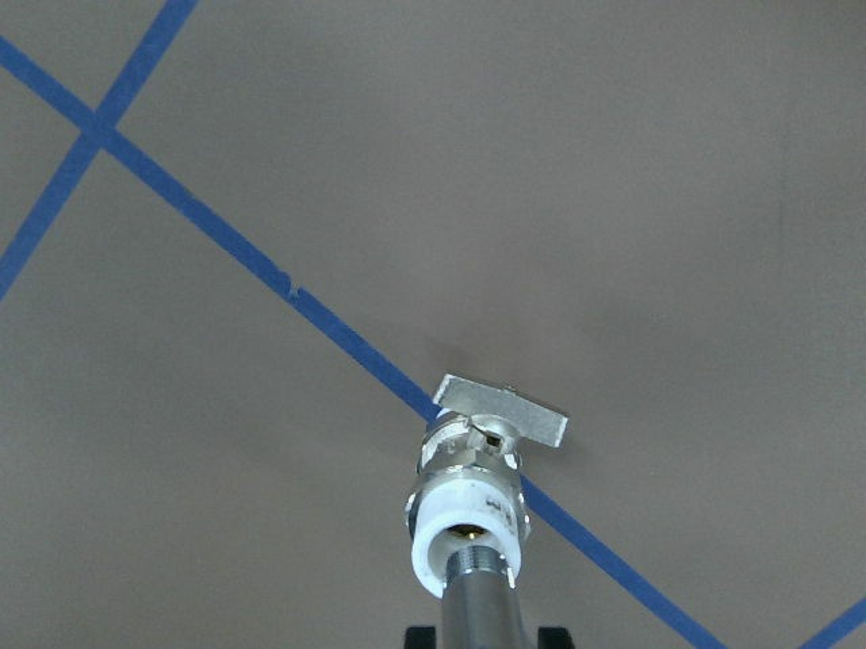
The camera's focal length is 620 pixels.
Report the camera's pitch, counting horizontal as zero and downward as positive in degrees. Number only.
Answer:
75
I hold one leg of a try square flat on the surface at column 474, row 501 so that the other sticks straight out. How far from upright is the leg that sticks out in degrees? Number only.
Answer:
85
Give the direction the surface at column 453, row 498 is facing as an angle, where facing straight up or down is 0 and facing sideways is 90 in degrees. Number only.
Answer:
84
